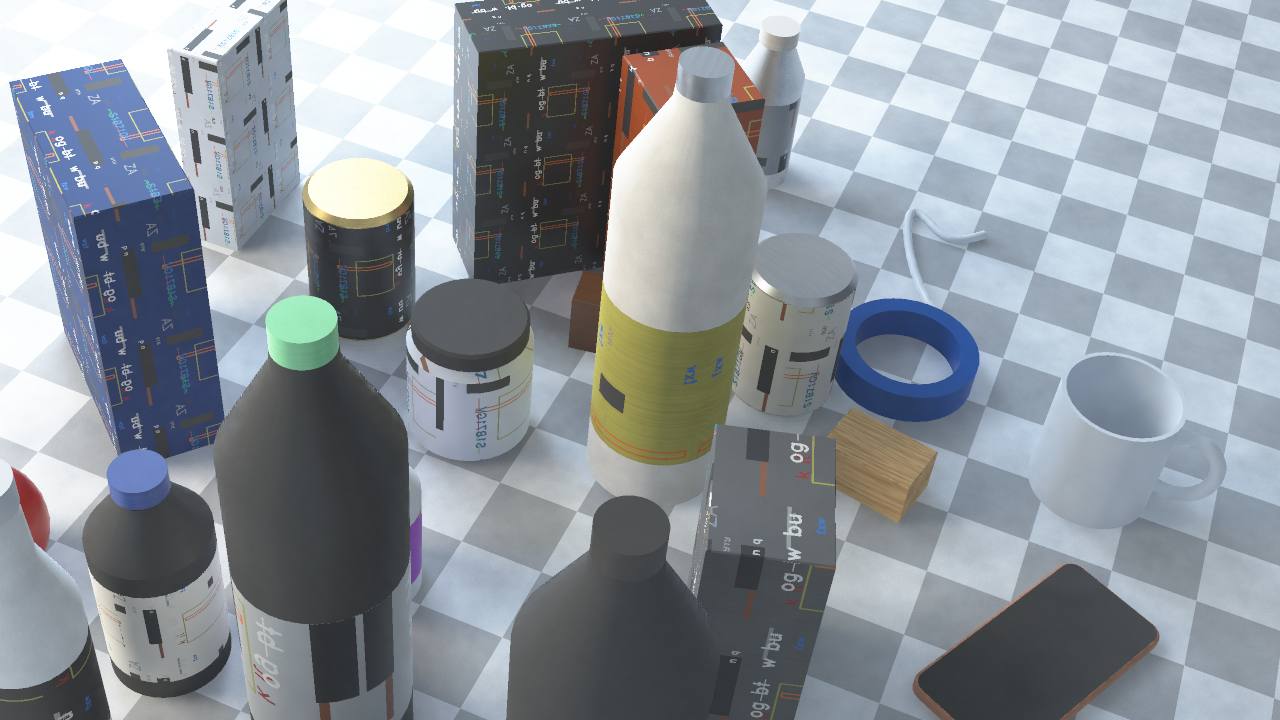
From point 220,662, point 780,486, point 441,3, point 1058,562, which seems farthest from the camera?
point 441,3

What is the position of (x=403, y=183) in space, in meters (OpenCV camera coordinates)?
(-0.159, -0.119, 1.069)

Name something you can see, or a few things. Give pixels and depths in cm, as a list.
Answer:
- can (361, 245): 104.9 cm

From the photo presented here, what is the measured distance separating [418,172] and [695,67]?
465 mm

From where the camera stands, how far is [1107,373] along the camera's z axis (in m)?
1.057

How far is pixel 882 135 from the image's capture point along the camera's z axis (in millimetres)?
1350

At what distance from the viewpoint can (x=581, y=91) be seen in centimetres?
107.3

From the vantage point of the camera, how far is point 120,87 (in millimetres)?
955

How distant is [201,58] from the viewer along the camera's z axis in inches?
41.64

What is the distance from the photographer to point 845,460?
3.384 feet

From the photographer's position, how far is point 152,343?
95.1 cm

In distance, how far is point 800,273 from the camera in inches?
40.87

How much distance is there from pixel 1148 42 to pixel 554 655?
1.089 metres

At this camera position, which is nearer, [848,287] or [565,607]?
[565,607]

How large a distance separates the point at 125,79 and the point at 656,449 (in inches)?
15.52

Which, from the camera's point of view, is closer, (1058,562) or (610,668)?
(610,668)

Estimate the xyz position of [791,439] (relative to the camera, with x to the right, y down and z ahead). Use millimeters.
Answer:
(82, 43, 857)

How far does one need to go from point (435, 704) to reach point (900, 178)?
0.625 metres
